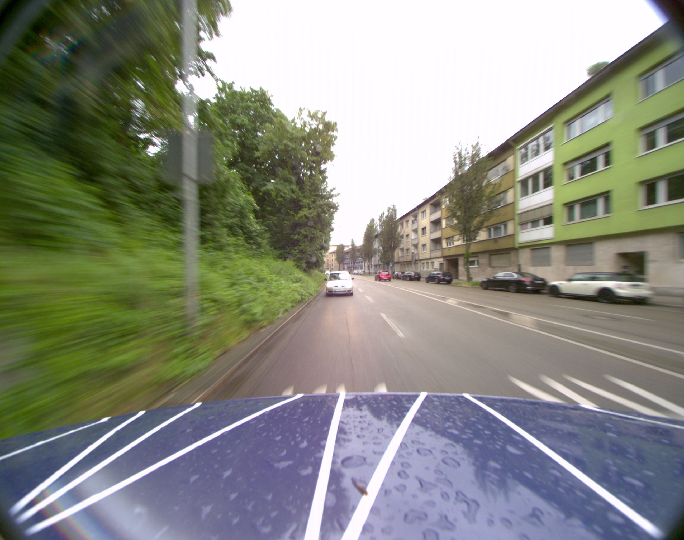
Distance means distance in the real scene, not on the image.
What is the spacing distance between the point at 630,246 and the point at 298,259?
22136 millimetres

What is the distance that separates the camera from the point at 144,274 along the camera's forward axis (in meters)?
3.90

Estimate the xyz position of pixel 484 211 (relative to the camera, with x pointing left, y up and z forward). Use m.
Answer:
(-15.10, 6.56, 25.70)

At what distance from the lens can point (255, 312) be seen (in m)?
5.93

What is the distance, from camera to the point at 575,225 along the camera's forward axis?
16.1m

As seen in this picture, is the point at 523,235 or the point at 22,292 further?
the point at 523,235

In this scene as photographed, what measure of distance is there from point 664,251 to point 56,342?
21284mm

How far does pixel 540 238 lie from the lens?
18931 mm

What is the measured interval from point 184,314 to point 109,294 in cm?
88

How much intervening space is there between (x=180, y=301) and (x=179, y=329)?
27.4 inches

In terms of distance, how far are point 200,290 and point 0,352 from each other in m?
2.74

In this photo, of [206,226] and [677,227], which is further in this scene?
[677,227]

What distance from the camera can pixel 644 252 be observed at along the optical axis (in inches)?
508

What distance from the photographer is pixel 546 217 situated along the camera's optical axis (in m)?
18.3

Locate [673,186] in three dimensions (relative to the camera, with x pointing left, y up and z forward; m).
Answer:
(-16.31, 4.28, 11.87)

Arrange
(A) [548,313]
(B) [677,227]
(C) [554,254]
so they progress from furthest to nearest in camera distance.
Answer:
(C) [554,254] > (B) [677,227] > (A) [548,313]

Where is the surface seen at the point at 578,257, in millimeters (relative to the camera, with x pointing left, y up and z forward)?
(-16095, 1057, 16418)

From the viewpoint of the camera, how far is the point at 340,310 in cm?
1020

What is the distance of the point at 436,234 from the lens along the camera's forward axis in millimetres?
37043

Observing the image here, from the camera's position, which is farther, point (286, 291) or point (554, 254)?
point (554, 254)

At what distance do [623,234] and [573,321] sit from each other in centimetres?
1110

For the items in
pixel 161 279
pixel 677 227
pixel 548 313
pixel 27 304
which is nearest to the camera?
pixel 27 304

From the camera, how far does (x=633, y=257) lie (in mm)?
14124
